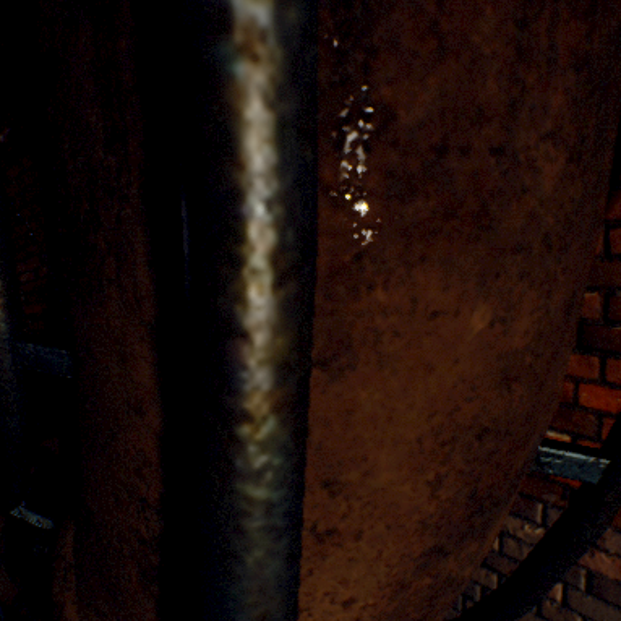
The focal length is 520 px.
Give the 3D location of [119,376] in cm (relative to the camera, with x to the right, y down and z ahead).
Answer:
(-29, 10, 78)

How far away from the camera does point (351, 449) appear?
0.70 meters

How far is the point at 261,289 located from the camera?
0.34 metres

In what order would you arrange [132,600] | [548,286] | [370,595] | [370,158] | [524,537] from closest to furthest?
[370,158], [548,286], [370,595], [132,600], [524,537]

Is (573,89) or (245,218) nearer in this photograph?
(245,218)

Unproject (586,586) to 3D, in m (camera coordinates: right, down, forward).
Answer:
(0.92, 0.93, 1.67)

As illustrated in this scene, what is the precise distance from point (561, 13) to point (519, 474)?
2.31 feet

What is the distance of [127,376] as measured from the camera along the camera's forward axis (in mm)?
764

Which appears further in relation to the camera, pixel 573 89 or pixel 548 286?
pixel 548 286

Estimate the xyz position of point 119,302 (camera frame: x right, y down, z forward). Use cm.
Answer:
(-27, -1, 74)

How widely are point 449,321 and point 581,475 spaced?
0.80 metres

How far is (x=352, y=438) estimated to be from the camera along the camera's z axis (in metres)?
0.70

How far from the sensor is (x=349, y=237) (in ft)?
2.06

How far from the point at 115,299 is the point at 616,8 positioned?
30.8 inches

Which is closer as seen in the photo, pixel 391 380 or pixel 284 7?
pixel 284 7

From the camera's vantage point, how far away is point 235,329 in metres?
0.35

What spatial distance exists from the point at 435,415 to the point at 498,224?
0.26 meters

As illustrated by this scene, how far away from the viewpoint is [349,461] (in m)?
0.70

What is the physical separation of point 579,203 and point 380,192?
1.02 ft

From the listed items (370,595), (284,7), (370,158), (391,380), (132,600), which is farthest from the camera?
(132,600)

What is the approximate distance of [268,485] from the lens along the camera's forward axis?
38 cm

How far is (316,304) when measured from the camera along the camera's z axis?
642mm

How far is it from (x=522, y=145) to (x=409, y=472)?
0.45 metres
